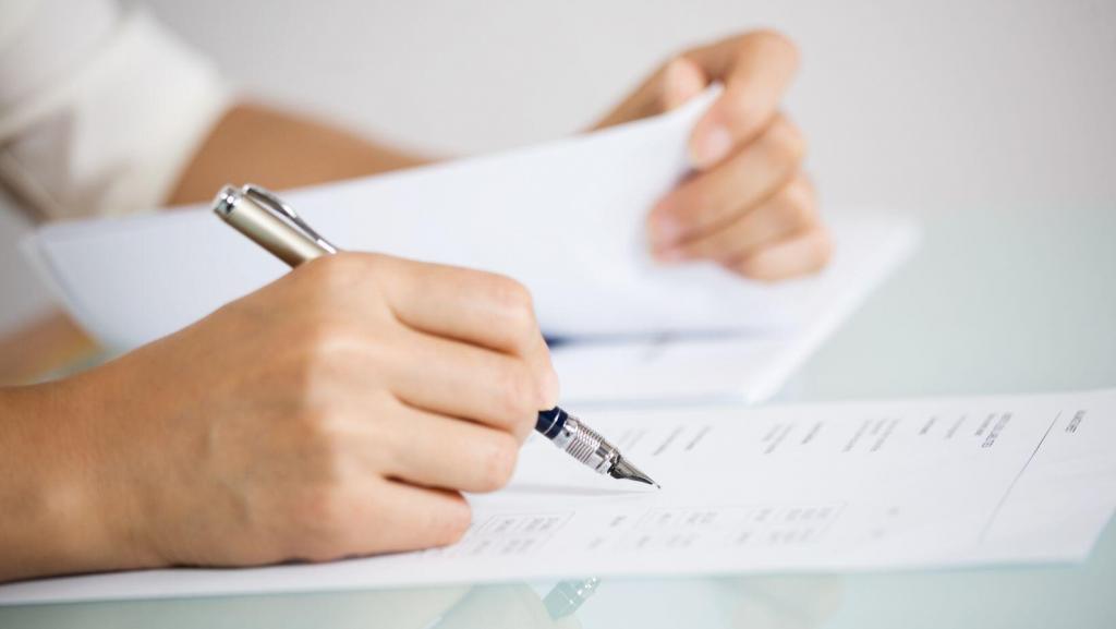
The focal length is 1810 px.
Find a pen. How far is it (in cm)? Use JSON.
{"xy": [311, 244], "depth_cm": 45.5}
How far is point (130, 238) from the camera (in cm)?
58.3
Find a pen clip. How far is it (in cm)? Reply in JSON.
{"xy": [284, 214], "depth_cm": 44.9}
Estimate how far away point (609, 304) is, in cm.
59.1
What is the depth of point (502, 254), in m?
0.575
